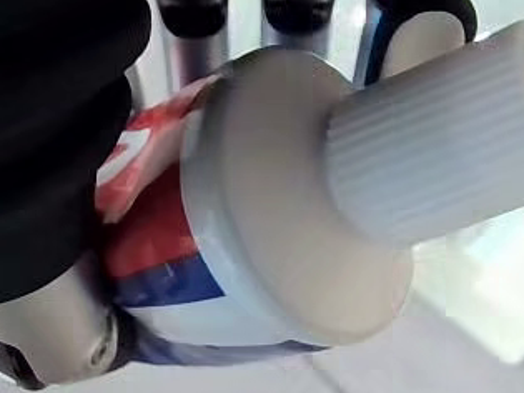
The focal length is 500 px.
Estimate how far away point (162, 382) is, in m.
0.987
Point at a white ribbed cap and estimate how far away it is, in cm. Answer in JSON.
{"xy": [469, 137], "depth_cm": 7.4}
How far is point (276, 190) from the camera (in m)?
0.082
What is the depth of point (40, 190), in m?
0.068
